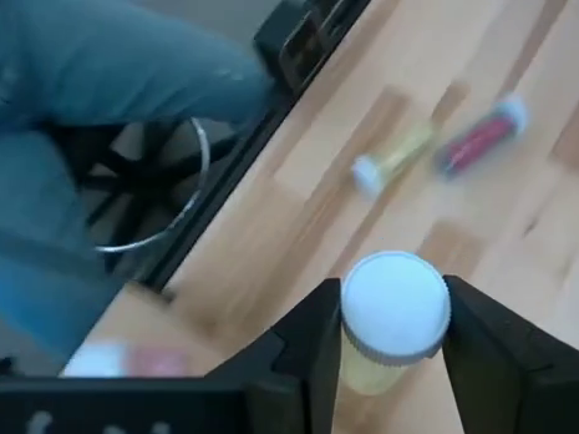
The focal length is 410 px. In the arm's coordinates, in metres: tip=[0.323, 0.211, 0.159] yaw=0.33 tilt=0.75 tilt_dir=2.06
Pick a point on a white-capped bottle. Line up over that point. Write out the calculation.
White-capped bottle: at (390, 316)
Where the gripper would land: (387, 296)
Error right in the image ≈ 0.002 m
Error up in the image ≈ -0.008 m
Image right, in the arm's axes = (cos(yaw), sin(yaw)) = (cos(0.33), sin(0.33)) = (0.946, 0.324)
Image up, in the arm's axes = (-sin(yaw), cos(yaw)) = (-0.324, 0.946)
Move = error right * image right + error up * image up = 0.002 * (0.946, 0.324) + (-0.008) * (-0.324, 0.946) = (0.004, -0.007) m
New position = tip + move = (0.323, 0.211) + (0.004, -0.007) = (0.327, 0.204) m
Length of the move = sqrt(0.004^2 + (-0.007)^2) = 0.008 m
Already lined up (within 0.02 m)? 0.008 < 0.02, so yes
